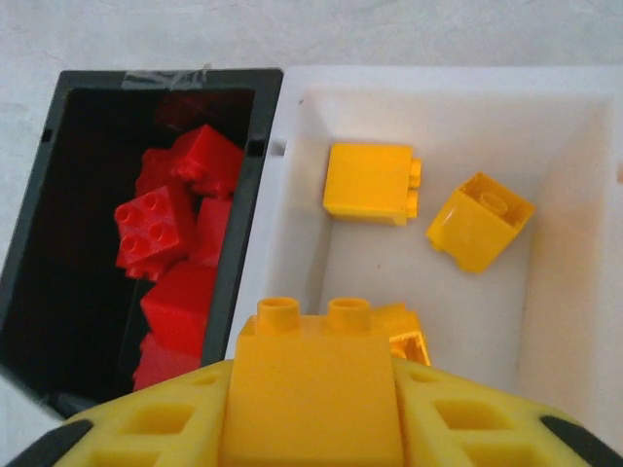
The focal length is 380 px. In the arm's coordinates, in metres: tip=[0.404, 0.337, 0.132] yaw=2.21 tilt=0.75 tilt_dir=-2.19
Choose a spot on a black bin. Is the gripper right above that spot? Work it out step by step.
Black bin: pixel (72, 321)
Spot straight below the gripper: (313, 379)
Error right in the image ≈ -0.153 m
Error up in the image ≈ 0.017 m
Image right, in the arm's axes = (cos(yaw), sin(yaw)) = (cos(2.21), sin(2.21)) = (-0.597, 0.803)
Image up, in the arm's axes = (-sin(yaw), cos(yaw)) = (-0.803, -0.597)
Move = error right × image right + error up × image up = -0.153 × (-0.597, 0.803) + 0.017 × (-0.803, -0.597) = (0.078, -0.133) m
Goal = tip + move = (0.404, 0.337) + (0.078, -0.133) = (0.482, 0.204) m
Length of the move = √(0.078² + (-0.133)²) = 0.154 m
Lined up (within 0.02 m)? 0.154 ≥ 0.02, so no
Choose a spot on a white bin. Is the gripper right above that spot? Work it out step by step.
White bin: pixel (531, 328)
Spot straight below the gripper: (313, 379)
Error right in the image ≈ 0.072 m
Error up in the image ≈ 0.011 m
Image right, in the arm's axes = (cos(yaw), sin(yaw)) = (cos(2.21), sin(2.21)) = (-0.597, 0.803)
Image up, in the arm's axes = (-sin(yaw), cos(yaw)) = (-0.803, -0.597)
Move = error right × image right + error up × image up = 0.072 × (-0.597, 0.803) + 0.011 × (-0.803, -0.597) = (-0.052, 0.051) m
Goal = tip + move = (0.404, 0.337) + (-0.052, 0.051) = (0.352, 0.388) m
Length of the move = √((-0.052)² + 0.051²) = 0.073 m
Lined up (within 0.02 m)? 0.073 ≥ 0.02, so no
